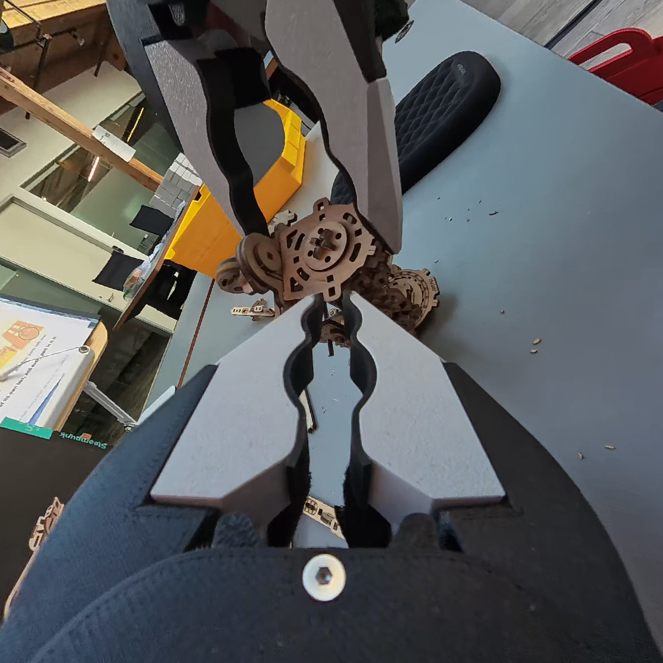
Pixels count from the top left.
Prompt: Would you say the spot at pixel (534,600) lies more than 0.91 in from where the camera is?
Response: Yes

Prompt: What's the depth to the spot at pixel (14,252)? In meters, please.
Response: 4.290 m

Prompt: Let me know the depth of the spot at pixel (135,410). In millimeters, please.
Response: 4514 mm

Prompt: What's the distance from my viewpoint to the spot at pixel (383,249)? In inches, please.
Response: 6.2 in

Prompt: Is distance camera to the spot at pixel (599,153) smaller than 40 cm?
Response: Yes

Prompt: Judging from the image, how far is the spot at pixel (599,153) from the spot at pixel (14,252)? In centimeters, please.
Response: 572.0 cm

